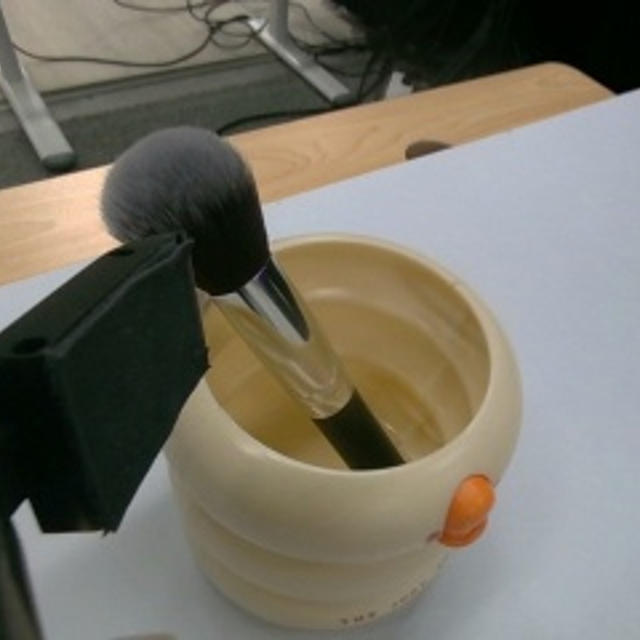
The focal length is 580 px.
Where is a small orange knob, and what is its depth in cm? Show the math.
Location: (462, 510)
Endpoints: (454, 546), (484, 475)
Size in pixels = sqrt((484 - 454)**2 + (546 - 475)**2) = 77 px
Real size ~ 2.0 cm
Depth = focal length * real size / size in pixels = 580 * 2.0 / 77 = 15.1 cm
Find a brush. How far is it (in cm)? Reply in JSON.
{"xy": [241, 286], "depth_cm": 14.5}
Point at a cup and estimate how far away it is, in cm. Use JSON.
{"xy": [348, 532], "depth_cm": 13.3}
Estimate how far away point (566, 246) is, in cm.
36.4
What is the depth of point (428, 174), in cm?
38.8
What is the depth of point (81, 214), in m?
0.34
